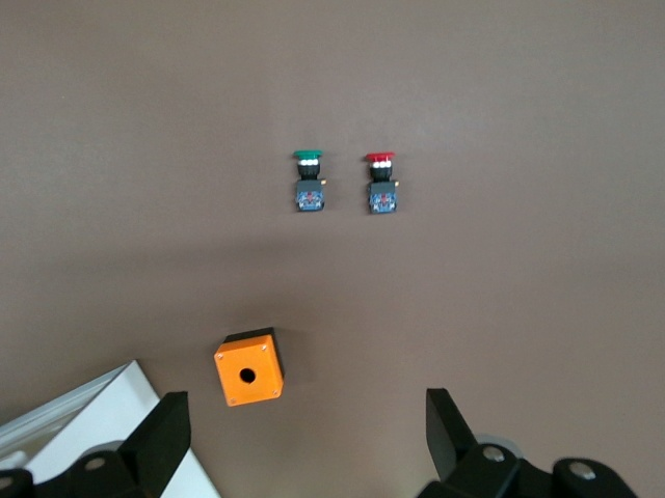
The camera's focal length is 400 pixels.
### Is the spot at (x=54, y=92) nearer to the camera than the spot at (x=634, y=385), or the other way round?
The spot at (x=54, y=92) sits closer.

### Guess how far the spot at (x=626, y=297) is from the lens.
About 583 mm from the camera.

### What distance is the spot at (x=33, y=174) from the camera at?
547 mm from the camera.

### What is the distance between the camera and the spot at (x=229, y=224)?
The camera is 561 mm from the spot at (x=229, y=224).

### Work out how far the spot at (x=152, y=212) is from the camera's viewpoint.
558 mm or so.

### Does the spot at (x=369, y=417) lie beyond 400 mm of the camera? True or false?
True

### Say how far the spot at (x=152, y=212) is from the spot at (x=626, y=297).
Around 692 mm.

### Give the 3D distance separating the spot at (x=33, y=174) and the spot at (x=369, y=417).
About 596 mm, straight-line.

